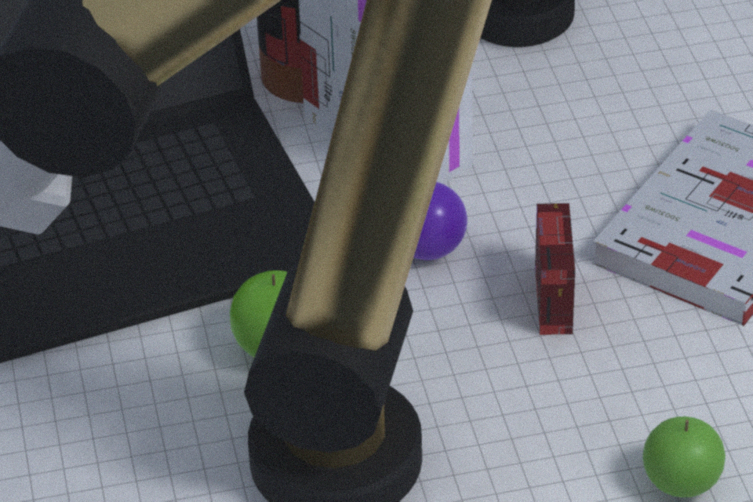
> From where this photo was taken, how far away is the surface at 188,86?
The camera is 2.11 m from the surface at 188,86.
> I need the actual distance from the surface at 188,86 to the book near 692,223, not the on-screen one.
That's roughly 0.47 m.
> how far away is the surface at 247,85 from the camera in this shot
Maybe 2.13 m.
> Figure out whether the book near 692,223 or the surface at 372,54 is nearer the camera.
The closer one is the surface at 372,54.
